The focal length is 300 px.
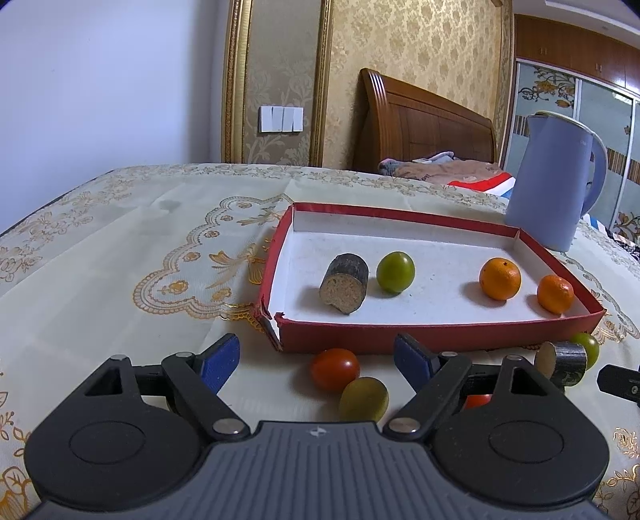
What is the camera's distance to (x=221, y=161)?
85.5 cm

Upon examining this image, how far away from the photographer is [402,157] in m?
1.286

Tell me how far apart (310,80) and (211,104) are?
1.193 ft

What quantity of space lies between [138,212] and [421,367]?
414mm

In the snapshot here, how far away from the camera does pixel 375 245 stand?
0.327 meters

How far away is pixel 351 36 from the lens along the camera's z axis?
0.976m

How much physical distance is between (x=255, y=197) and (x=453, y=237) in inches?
11.54

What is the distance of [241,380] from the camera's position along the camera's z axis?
0.163 metres

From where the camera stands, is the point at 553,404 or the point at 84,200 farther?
the point at 84,200

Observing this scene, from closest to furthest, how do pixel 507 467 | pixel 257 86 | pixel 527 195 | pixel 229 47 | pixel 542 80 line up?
1. pixel 507 467
2. pixel 527 195
3. pixel 229 47
4. pixel 257 86
5. pixel 542 80

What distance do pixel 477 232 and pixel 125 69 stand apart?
931 millimetres

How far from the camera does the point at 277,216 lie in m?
0.365

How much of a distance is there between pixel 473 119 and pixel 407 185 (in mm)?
1801

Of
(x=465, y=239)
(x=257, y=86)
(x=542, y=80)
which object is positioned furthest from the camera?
(x=542, y=80)

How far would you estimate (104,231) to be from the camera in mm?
307

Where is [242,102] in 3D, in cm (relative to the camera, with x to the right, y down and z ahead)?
(-22.8, -49.8, 79.5)

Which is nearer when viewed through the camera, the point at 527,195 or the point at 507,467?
the point at 507,467

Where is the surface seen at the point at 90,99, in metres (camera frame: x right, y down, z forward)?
(-0.600, -0.441, 0.526)

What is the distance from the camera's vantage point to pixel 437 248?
33.7cm

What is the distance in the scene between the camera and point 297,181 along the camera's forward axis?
0.538 m

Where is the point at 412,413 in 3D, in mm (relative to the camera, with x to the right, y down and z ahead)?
(23, 36, 64)

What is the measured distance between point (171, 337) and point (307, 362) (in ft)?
0.312

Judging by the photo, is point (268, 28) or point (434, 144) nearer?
point (268, 28)
